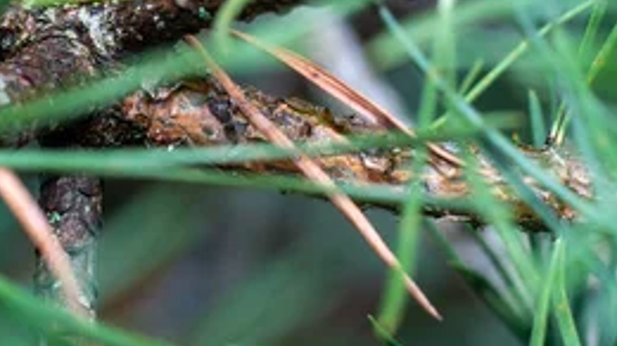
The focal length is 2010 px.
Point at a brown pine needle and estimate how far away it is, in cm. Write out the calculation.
Position in the image: (314, 176)
Opposite edges: (186, 39), (440, 318)
Size in the image = √((440 − 186)² + (318 − 39)²) = 377 px
Physical size ≈ 4.3 cm
Distance = focal length × physical size / size in the image = 2010 × 4.3 / 377 = 22.9 cm
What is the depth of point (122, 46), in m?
0.232
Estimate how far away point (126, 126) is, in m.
0.234
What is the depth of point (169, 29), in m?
0.230
